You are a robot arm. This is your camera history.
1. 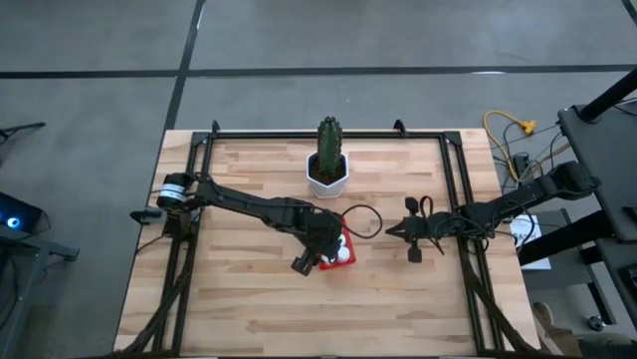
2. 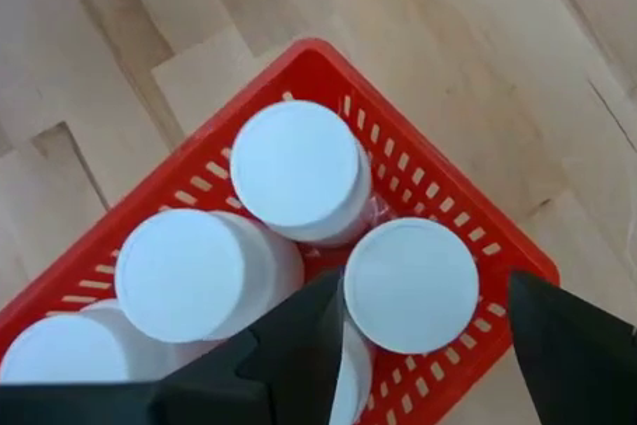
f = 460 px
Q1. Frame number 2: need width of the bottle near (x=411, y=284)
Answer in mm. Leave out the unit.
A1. 36

